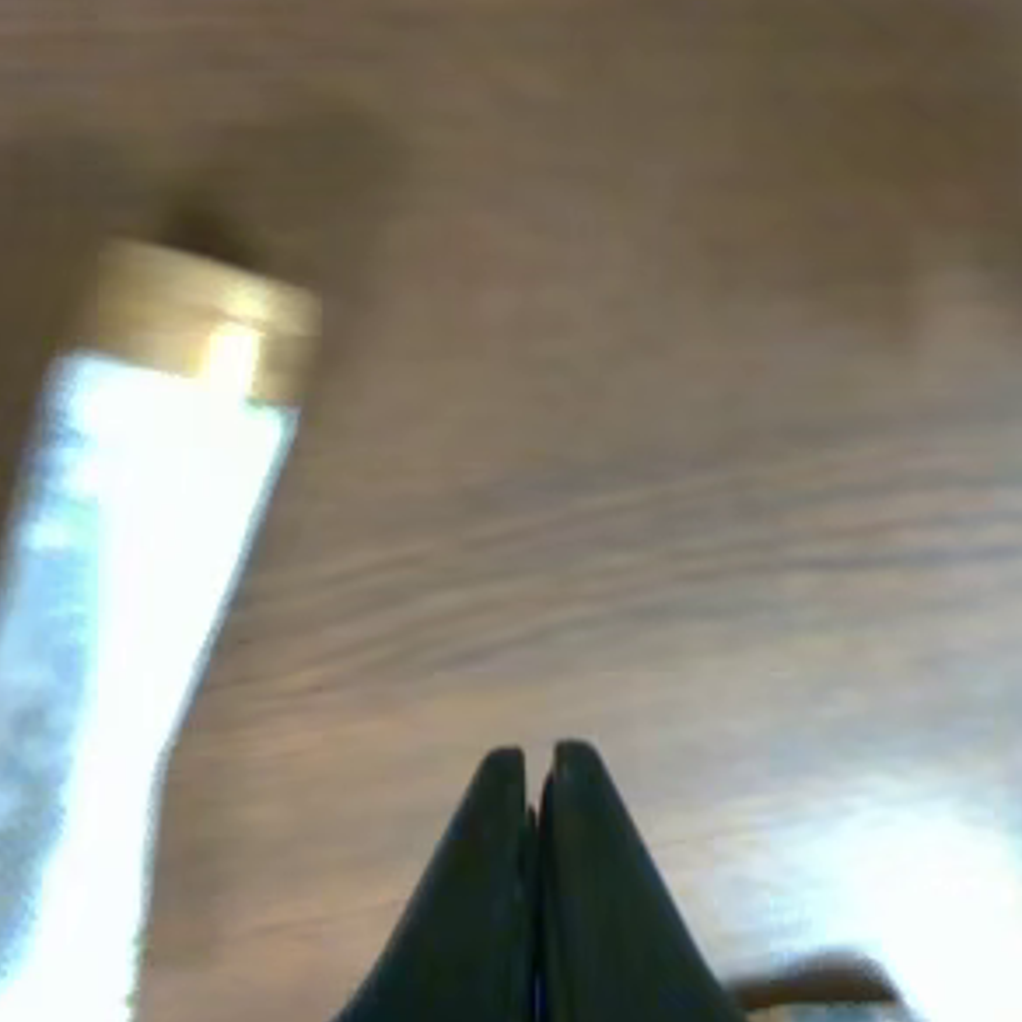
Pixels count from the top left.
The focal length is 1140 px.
A caption banner slides in from one edge of the photo. From which edge, bottom or top, must it come to cover the tan cap near (190,316) before the white tube?
top
If a person has spotted the tan cap near (190,316), is looking leftward in the picture the right advice for finding the white tube?
yes
Suppose the tan cap near (190,316) got nudged directly away from the white tube. Would it move to the left or right in the image?
right
